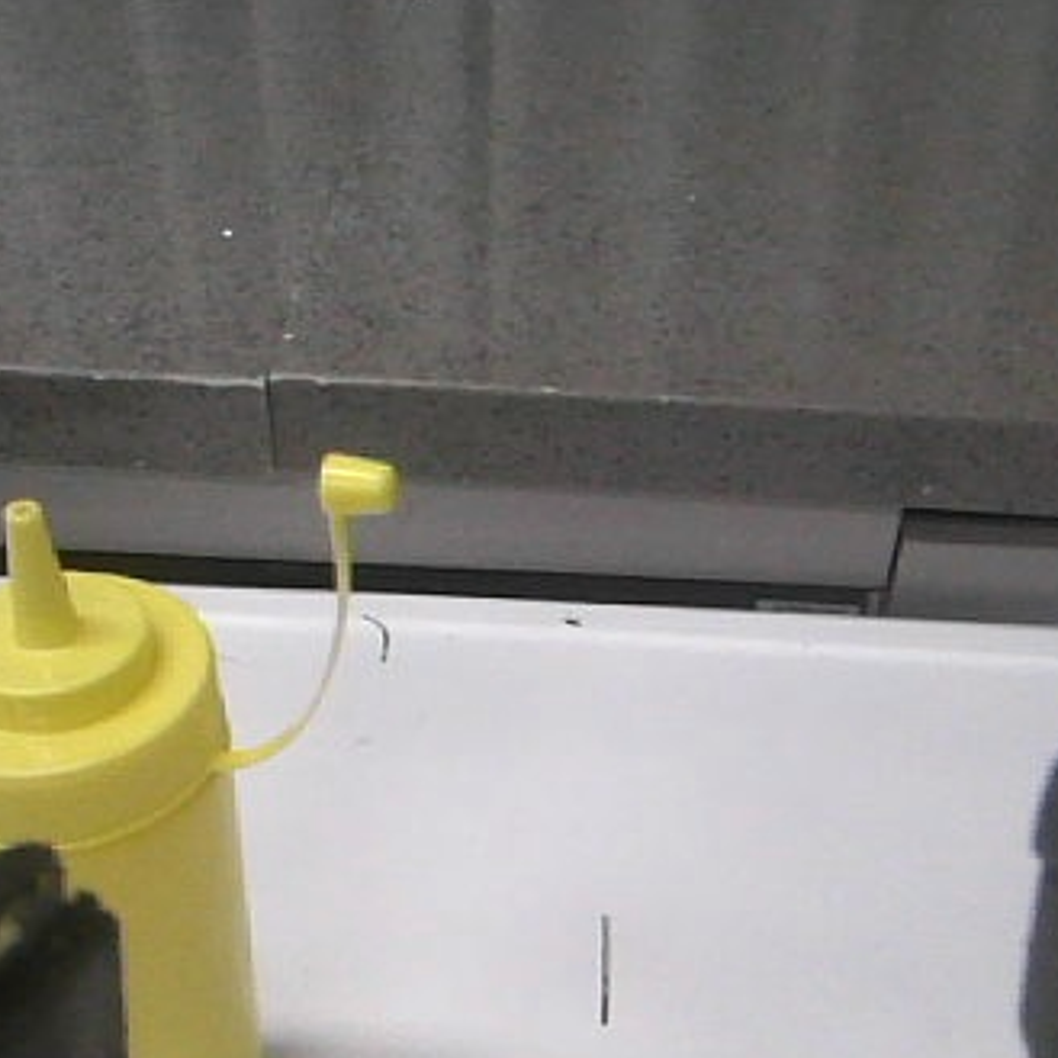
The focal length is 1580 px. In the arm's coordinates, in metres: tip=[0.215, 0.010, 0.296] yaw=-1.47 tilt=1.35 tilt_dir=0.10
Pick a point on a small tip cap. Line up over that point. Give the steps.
Small tip cap: at (358, 487)
Where the gripper would land: below the image
Error right in the image ≈ -0.033 m
Error up in the image ≈ 0.143 m
Image right, in the arm's axes = (cos(yaw), sin(yaw)) = (cos(-1.47), sin(-1.47)) = (0.101, -0.995)
Image up, in the arm's axes = (-sin(yaw), cos(yaw)) = (0.995, 0.101)
Move = error right × image right + error up × image up = -0.033 × (0.101, -0.995) + 0.143 × (0.995, 0.101) = (0.139, 0.047) m
Goal = tip + move = (0.215, 0.010) + (0.139, 0.047) = (0.354, 0.057) m
Distance to move = √(0.139² + 0.047²) = 0.147 m
Lined up already (within 0.02 m)? 0.147 ≥ 0.02, so no
